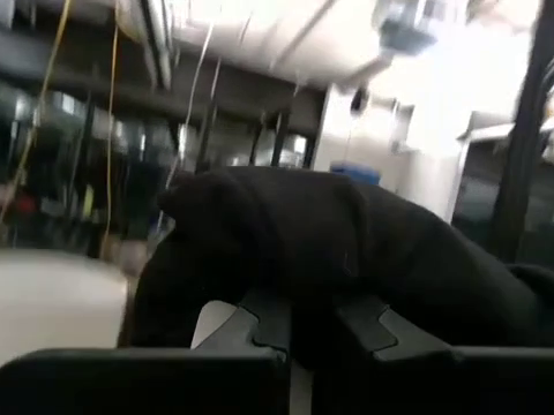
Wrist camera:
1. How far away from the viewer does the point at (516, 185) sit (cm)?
I'd estimate 56.3cm.
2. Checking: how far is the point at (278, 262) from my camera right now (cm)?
It's roughly 9.0cm from the lens.
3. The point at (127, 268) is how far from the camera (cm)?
The camera is 192.3cm from the point at (127, 268).
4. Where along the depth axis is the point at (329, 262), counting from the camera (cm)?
It's about 9.2cm away.
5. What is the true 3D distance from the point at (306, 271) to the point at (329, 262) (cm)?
Roughly 0.7cm.
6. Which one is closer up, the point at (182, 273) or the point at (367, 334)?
That's the point at (367, 334).
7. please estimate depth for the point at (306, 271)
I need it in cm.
The depth is 8.9cm.
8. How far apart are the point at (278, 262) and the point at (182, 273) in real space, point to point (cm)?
approx 3.3cm
